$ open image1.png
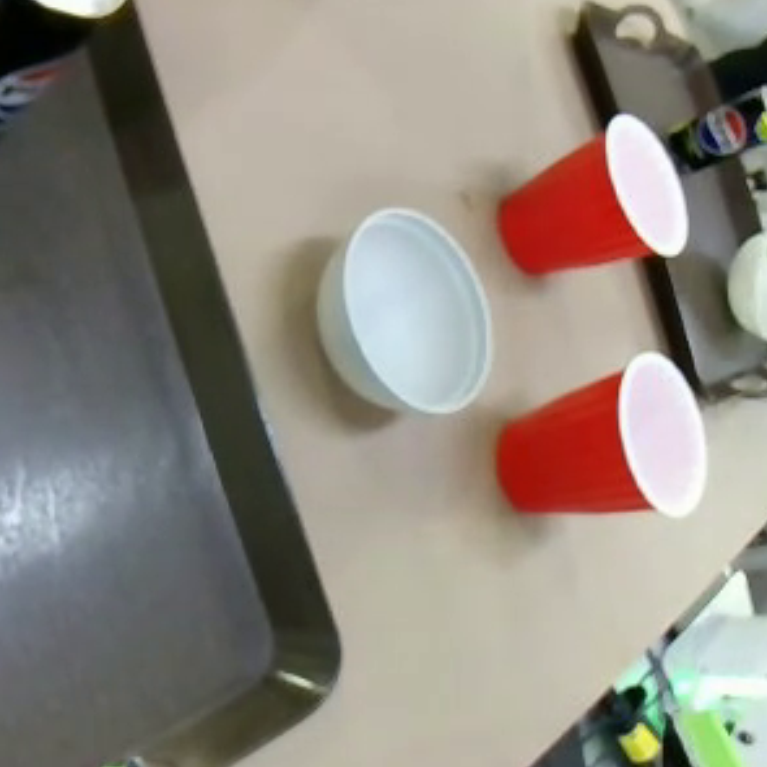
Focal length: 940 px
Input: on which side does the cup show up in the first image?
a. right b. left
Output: a
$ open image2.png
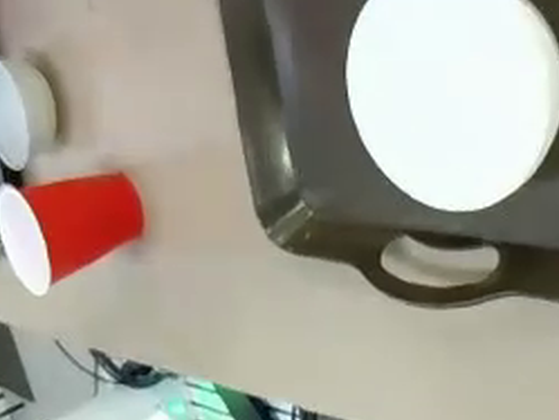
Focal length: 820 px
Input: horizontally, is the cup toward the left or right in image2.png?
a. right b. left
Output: b
